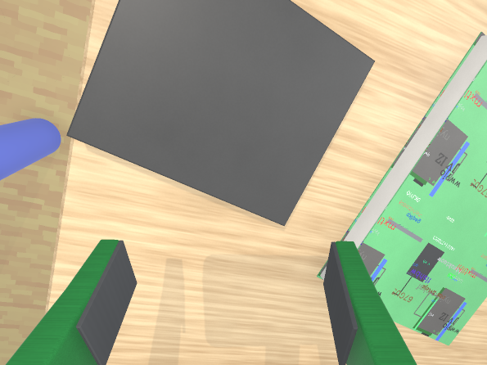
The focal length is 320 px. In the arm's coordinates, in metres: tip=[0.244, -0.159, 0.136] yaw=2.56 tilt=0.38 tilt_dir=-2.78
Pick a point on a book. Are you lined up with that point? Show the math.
Book: pixel (452, 197)
Spot straight below the gripper: (207, 188)
Offset right in the picture ≈ 0.161 m
Offset up in the picture ≈ -0.010 m
Picture right, in the arm's axes = (cos(yaw), sin(yaw)) = (cos(2.56), sin(2.56)) = (-0.836, 0.549)
Picture up, in the arm's axes = (-sin(yaw), cos(yaw)) = (-0.549, -0.836)
Move = offset right * picture right + offset up * picture up = 0.161 * (-0.836, 0.549) + (-0.010) * (-0.549, -0.836) = (-0.129, 0.097) m
Target = tip + move = (0.244, -0.159) + (-0.129, 0.097) = (0.115, -0.062) m
Distance to move = sqrt((-0.129)^2 + 0.097^2) = 0.161 m
Lined up (within 0.02 m)? 0.161 >= 0.02, so no
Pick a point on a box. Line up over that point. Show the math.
Box: pixel (221, 96)
Spot straight below the gripper: (207, 188)
Offset right in the picture ≈ 0.007 m
Offset up in the picture ≈ 0.053 m
Picture right, in the arm's axes = (cos(yaw), sin(yaw)) = (cos(2.56), sin(2.56)) = (-0.836, 0.549)
Picture up, in the arm's axes = (-sin(yaw), cos(yaw)) = (-0.549, -0.836)
Move = offset right * picture right + offset up * picture up = 0.007 * (-0.836, 0.549) + 0.053 * (-0.549, -0.836) = (-0.035, -0.040) m
Target = tip + move = (0.244, -0.159) + (-0.035, -0.040) = (0.209, -0.199) m
Distance to move = sqrt((-0.035)^2 + (-0.040)^2) = 0.053 m
Lined up already (within 0.02 m)? 0.053 >= 0.02, so no
